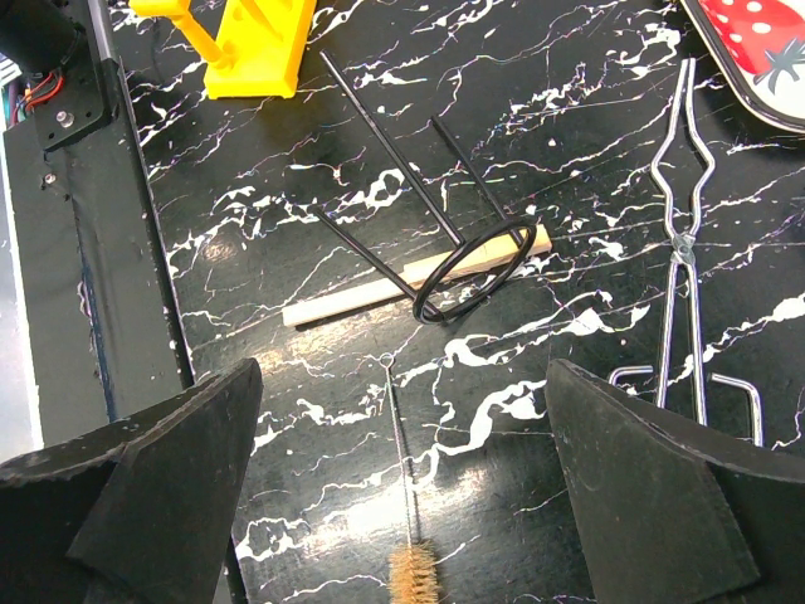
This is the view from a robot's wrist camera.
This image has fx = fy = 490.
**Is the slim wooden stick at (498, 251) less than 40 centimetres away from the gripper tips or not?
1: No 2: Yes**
2

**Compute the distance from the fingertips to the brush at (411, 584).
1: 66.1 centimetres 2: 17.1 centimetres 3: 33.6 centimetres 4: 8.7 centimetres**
2

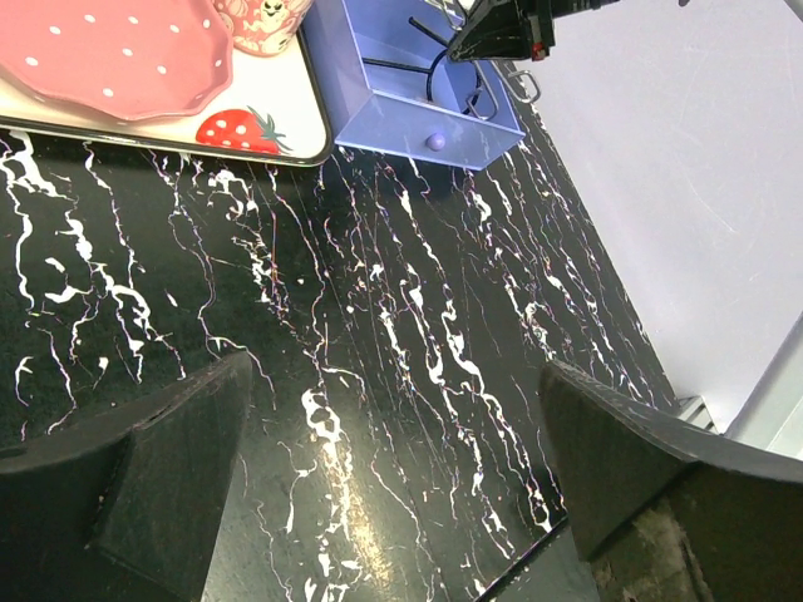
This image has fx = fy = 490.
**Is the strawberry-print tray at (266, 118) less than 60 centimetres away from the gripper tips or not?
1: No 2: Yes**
2

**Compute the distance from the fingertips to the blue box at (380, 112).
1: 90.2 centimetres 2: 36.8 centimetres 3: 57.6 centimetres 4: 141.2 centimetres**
2

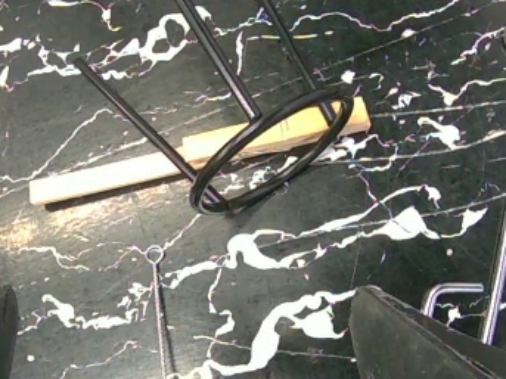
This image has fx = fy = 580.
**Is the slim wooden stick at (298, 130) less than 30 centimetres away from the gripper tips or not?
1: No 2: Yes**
2

